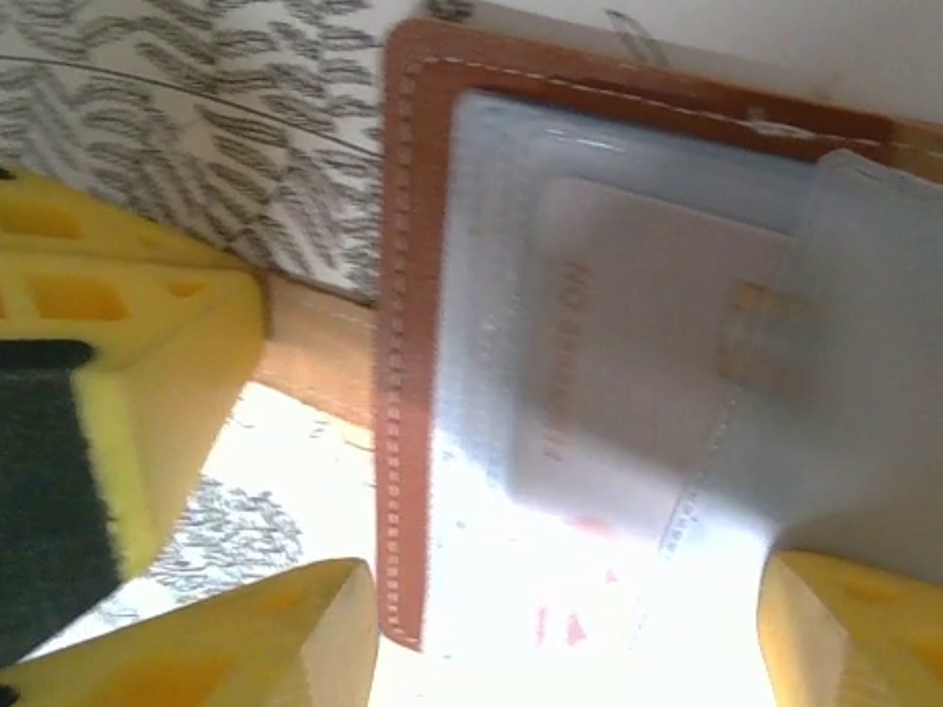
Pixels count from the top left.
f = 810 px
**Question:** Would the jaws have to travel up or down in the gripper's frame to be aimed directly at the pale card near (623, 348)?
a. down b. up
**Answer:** b

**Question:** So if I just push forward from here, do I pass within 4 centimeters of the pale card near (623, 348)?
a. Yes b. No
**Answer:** a

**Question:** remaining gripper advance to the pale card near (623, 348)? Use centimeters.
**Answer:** 1.4 centimeters.

